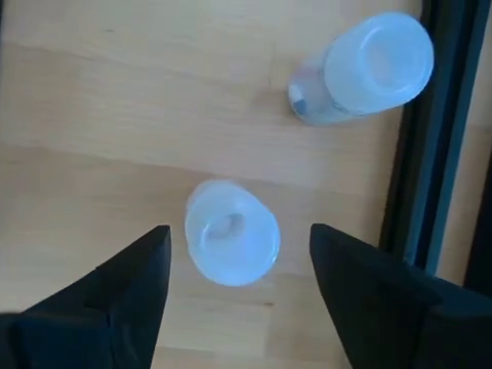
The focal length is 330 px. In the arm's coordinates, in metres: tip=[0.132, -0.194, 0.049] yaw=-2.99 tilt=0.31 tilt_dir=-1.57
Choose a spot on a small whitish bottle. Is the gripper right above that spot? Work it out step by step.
Small whitish bottle: at (232, 231)
Spot straight below the gripper: (243, 232)
Offset right in the picture ≈ -0.004 m
Offset up in the picture ≈ 0.001 m
Picture right, in the arm's axes = (cos(yaw), sin(yaw)) = (cos(-2.99), sin(-2.99)) = (-0.989, -0.151)
Picture up, in the arm's axes = (-sin(yaw), cos(yaw)) = (0.151, -0.989)
Move = offset right × picture right + offset up × picture up = -0.004 × (-0.989, -0.151) + 0.001 × (0.151, -0.989) = (0.004, 0.000) m
Target = tip + move = (0.132, -0.194) + (0.004, 0.000) = (0.136, -0.194) m
Distance to move = √(0.004² + 0.000²) = 0.004 m
Lined up (within 0.02 m)? 0.004 < 0.02, so yes
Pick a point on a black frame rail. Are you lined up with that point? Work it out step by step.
Black frame rail: at (441, 133)
Spot straight below the gripper: (243, 232)
Offset right in the picture ≈ 0.106 m
Offset up in the picture ≈ 0.040 m
Picture right, in the arm's axes = (cos(yaw), sin(yaw)) = (cos(-2.99), sin(-2.99)) = (-0.989, -0.151)
Picture up, in the arm's axes = (-sin(yaw), cos(yaw)) = (0.151, -0.989)
Move = offset right × picture right + offset up × picture up = 0.106 × (-0.989, -0.151) + 0.040 × (0.151, -0.989) = (-0.099, -0.056) m
Target = tip + move = (0.132, -0.194) + (-0.099, -0.056) = (0.033, -0.250) m
Distance to move = √((-0.099)² + (-0.056)²) = 0.114 m
Lined up (within 0.02 m)? 0.114 ≥ 0.02, so no
